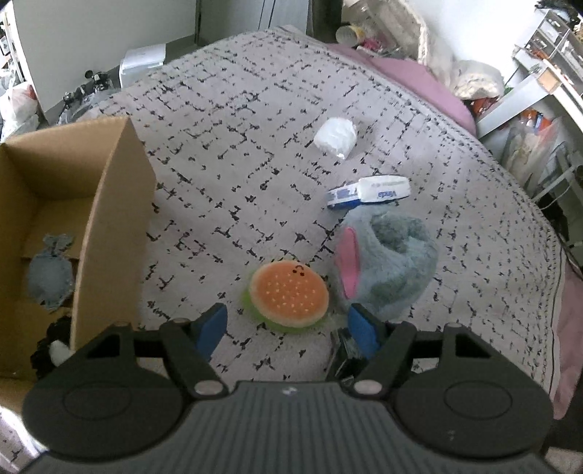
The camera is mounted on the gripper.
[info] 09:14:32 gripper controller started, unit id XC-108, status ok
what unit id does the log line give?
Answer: XC-108
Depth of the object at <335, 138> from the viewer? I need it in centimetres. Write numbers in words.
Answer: twenty-seven centimetres
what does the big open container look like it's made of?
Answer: brown cardboard
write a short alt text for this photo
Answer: a black gripper reaches over a patterned surface holding a round orange object, a grey-blue item and an open box.
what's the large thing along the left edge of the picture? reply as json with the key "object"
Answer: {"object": "open cardboard box"}
